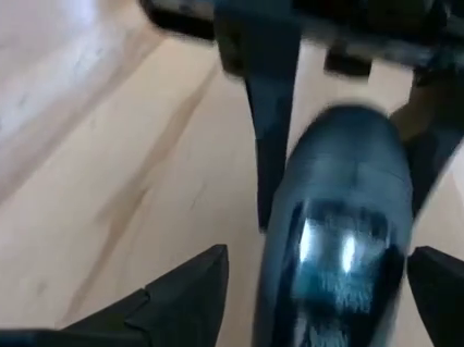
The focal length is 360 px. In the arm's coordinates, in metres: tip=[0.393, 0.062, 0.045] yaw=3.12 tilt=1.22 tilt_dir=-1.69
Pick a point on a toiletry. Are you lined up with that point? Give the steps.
Toiletry: pixel (341, 245)
Spot straight below the gripper: (316, 259)
Gap right in the image ≈ 0.004 m
Gap up in the image ≈ -0.001 m
Image right, in the arm's axes = (cos(yaw), sin(yaw)) = (cos(3.12), sin(3.12)) = (-1.000, 0.022)
Image up, in the arm's axes = (-sin(yaw), cos(yaw)) = (-0.022, -1.000)
Move = gap right · image right + gap up · image up = 0.004 · (-1.000, 0.022) + (-0.001) · (-0.022, -1.000) = (-0.004, 0.001) m
Target = tip + move = (0.393, 0.062) + (-0.004, 0.001) = (0.389, 0.063) m
Length of the move = √((-0.004)² + 0.001²) = 0.004 m
Lined up (within 0.02 m)? 0.004 < 0.02, so yes
